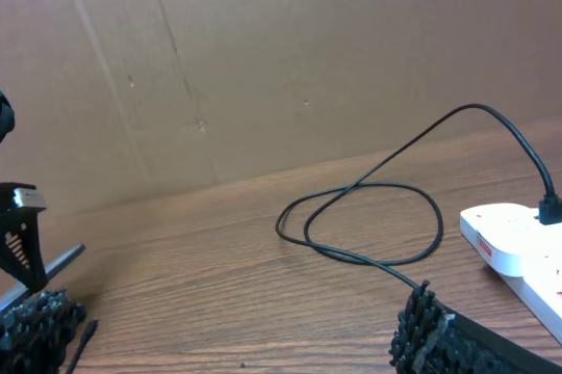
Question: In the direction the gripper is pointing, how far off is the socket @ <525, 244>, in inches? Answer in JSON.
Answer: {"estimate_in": 5.6}

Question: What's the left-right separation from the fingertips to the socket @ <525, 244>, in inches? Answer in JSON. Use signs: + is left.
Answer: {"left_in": -8.5}

